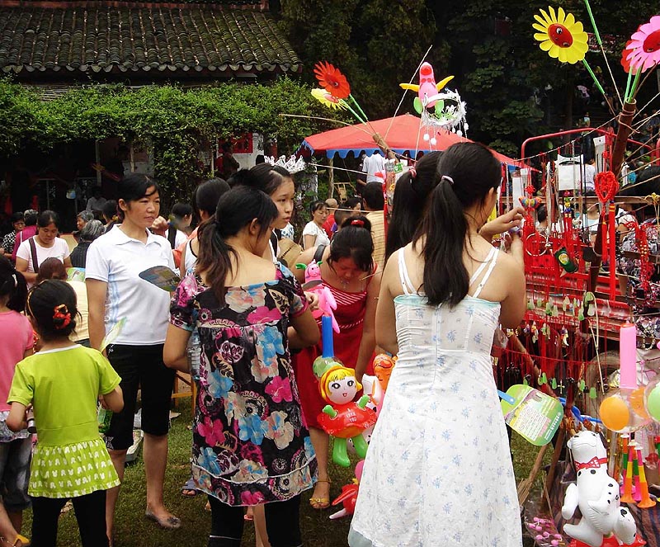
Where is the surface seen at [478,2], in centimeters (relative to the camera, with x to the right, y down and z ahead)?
(299, -545, 1628)

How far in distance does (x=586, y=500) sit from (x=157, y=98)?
30.3ft

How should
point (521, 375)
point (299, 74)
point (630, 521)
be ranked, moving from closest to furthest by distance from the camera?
point (630, 521) < point (521, 375) < point (299, 74)

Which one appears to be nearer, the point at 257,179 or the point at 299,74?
the point at 257,179

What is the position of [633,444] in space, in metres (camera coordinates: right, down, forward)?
(1.17, 0.66, 3.12)

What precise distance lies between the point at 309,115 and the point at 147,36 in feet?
12.0

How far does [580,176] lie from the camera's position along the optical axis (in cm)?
346

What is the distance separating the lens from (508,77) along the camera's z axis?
53.8 ft

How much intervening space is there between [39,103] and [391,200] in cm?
836

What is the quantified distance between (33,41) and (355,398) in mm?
11286

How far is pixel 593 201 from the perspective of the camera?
14.7ft

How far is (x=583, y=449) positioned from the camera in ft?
9.70

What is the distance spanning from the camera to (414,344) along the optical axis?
89.5 inches

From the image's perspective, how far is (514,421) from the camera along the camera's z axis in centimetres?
303

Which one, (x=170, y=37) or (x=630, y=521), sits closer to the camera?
(x=630, y=521)

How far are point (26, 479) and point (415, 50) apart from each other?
13.5m

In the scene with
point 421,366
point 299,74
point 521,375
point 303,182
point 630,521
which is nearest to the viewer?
point 421,366

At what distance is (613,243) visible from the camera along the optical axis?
3.09m

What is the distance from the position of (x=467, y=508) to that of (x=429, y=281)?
62cm

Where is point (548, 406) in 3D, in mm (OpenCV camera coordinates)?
(821, 500, 3049)

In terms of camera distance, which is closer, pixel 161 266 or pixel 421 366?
pixel 421 366

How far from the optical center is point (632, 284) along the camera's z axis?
3.56 metres

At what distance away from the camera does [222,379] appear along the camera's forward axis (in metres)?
2.56
